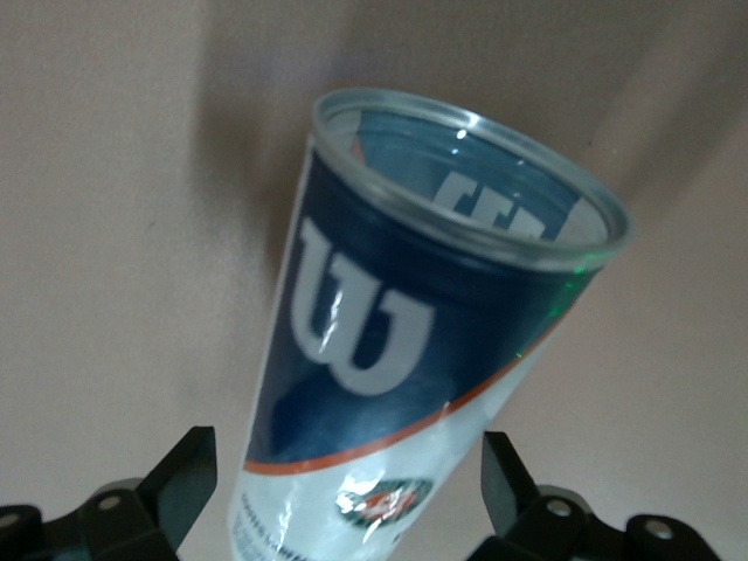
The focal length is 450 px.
My fingers vs the can: how far apart, left to right? A rough figure will do.
2 centimetres right
Vertically, in the gripper's view, how far is the can from the jaws' center line? A rough figure will do.
8 centimetres up
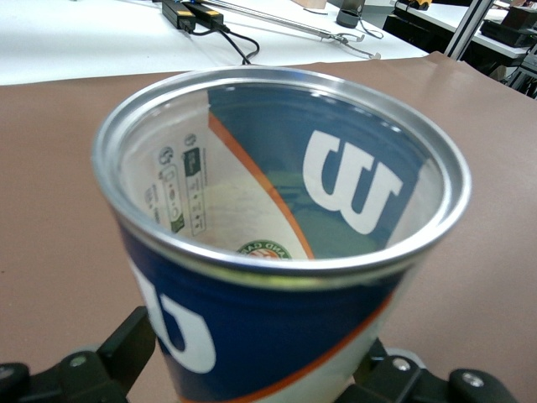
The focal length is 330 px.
Vertically, in the gripper's view, how far is the can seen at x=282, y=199 from the jaws' center line? A rough figure will do.
7 centimetres up
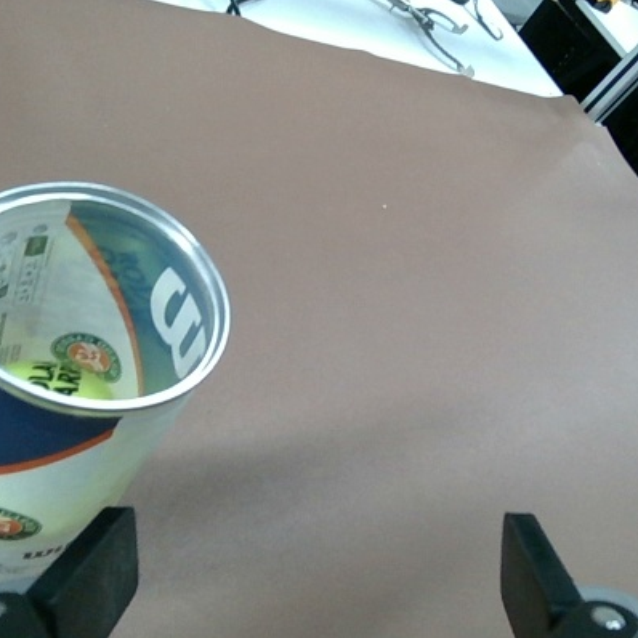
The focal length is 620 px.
Vertically, in the gripper's view, how far is the yellow-green tennis ball from the jaws' center line? A rough figure will do.
3 centimetres up
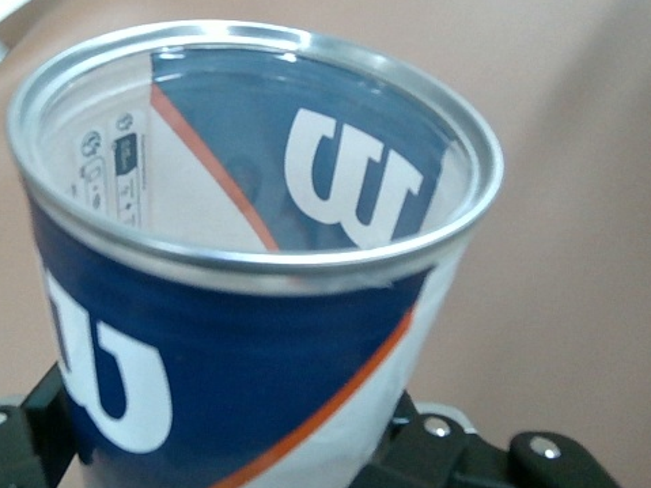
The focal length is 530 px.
Vertically, in the gripper's view, how far is the can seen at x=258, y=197 from the jaws' center line? A rough figure will do.
6 centimetres up
